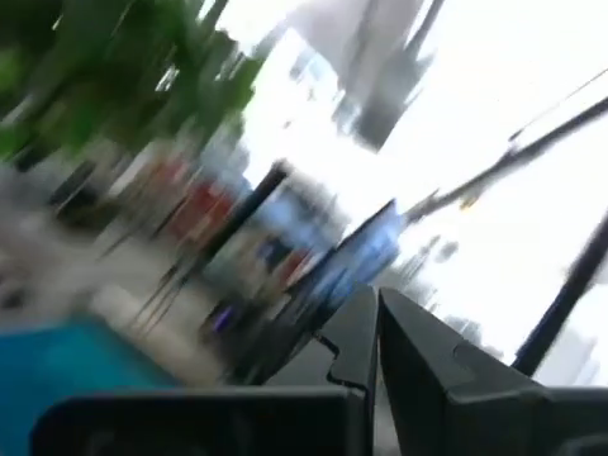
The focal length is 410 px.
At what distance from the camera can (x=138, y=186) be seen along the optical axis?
2.998 meters

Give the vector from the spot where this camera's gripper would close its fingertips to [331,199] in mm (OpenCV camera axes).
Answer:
(188, -232, 2949)

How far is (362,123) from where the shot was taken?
3.117m

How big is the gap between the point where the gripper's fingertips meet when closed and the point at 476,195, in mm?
2941

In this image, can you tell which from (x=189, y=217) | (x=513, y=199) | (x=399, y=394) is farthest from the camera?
(x=189, y=217)

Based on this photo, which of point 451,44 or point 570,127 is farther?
point 451,44

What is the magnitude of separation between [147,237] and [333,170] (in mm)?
1407

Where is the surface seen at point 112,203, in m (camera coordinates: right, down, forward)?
(-1.313, -0.170, 2.941)

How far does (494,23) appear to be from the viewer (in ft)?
8.085

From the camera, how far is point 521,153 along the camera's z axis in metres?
2.593

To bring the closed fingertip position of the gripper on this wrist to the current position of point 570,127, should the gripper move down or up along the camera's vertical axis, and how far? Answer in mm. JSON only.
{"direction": "up", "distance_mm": 627}

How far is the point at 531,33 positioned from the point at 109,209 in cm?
294.1

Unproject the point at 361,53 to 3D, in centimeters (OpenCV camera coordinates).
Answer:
(42.5, -127.4, 297.8)

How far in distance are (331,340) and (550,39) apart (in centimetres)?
284.4

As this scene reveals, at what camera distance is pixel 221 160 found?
3032 mm

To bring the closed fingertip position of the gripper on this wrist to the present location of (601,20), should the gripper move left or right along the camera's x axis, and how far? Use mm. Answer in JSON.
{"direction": "right", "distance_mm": 1558}

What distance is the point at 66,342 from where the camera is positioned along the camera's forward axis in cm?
52.5

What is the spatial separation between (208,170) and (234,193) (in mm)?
251

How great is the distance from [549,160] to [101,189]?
298.7cm

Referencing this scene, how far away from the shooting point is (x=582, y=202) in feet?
7.534

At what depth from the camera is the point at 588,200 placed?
2273 millimetres

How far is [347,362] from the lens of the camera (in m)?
0.065

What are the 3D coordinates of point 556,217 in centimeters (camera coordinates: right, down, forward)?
(155.7, -6.7, 238.9)

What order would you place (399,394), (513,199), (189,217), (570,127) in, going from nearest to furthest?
(399,394) → (570,127) → (513,199) → (189,217)

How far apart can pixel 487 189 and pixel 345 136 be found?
3.670ft

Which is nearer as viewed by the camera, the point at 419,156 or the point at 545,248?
the point at 545,248
